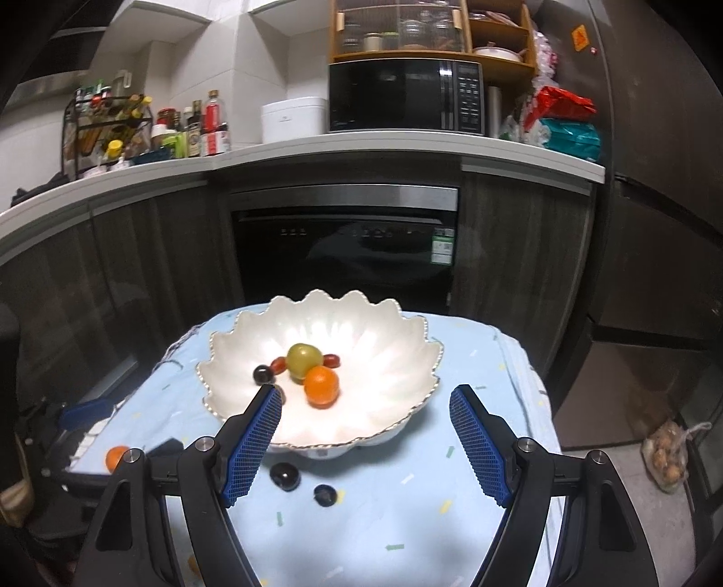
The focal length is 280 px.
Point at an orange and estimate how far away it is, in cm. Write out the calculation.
Location: (320, 382)
Endpoints: (303, 386), (338, 386)
Apparent span = 338 - 303 = 35 px
True span ≈ 3.8 cm
Depth = focal length * true span / apparent span = 280 * 3.8 / 35 = 30.4 cm
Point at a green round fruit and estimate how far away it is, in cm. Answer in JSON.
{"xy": [302, 357], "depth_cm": 31.8}
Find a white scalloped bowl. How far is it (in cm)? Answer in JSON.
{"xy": [387, 378], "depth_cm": 34.0}
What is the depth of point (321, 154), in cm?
53.7
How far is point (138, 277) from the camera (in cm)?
44.3
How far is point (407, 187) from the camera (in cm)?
53.2
